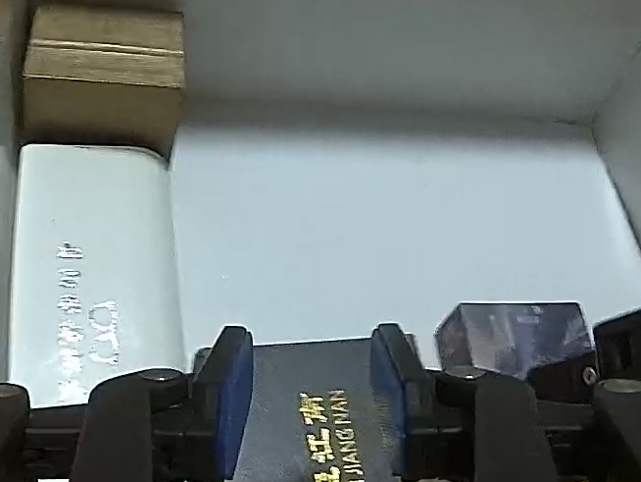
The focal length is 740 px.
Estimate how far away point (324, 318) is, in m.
0.276
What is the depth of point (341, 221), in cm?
30.7
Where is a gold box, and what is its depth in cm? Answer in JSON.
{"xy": [100, 74], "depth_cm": 24.6}
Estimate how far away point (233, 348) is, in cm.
12.9
